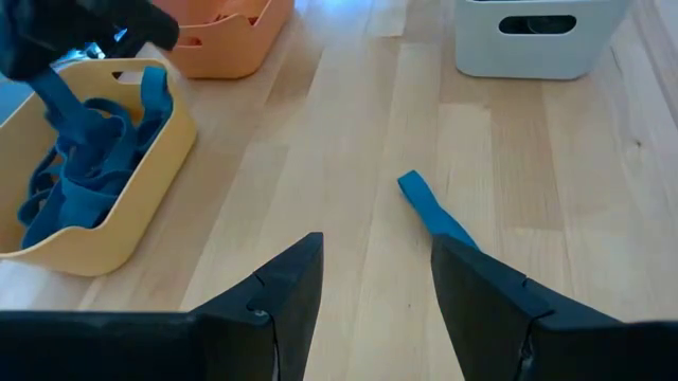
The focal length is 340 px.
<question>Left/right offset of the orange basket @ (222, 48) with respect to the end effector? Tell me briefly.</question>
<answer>0.141 m left to line up with the orange basket @ (222, 48).</answer>
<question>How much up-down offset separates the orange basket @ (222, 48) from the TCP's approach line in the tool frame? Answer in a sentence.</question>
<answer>Moving 0.078 m up aligns it.</answer>
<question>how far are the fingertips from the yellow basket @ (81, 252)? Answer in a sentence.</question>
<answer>Distance is 0.251 m.</answer>
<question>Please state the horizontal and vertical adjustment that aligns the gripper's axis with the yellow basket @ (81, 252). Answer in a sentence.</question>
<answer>To line the gripper up with the yellow basket @ (81, 252) in its own frame, it should move 0.205 m left and 0.072 m down.</answer>
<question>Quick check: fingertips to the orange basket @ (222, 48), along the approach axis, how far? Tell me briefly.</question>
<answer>0.307 m along the approach axis.</answer>
